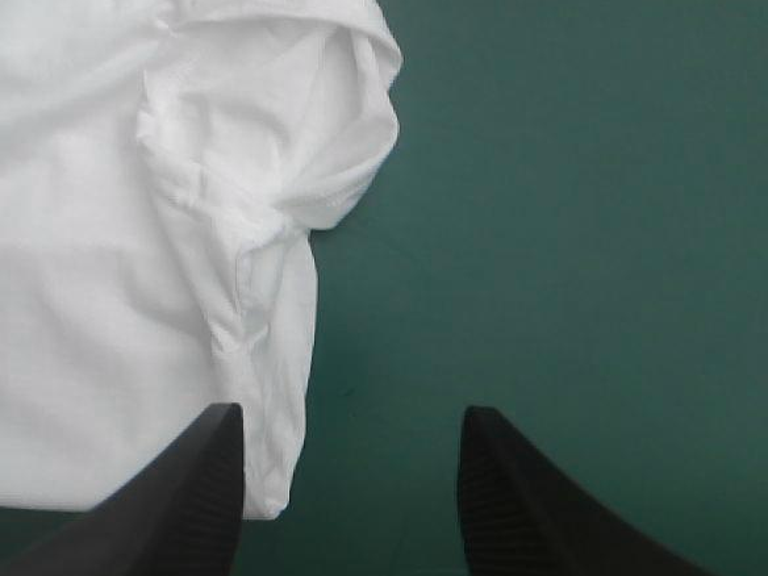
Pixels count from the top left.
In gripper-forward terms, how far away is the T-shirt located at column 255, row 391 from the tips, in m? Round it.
0.15
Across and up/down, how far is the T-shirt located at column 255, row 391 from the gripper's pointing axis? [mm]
42 left and 77 down
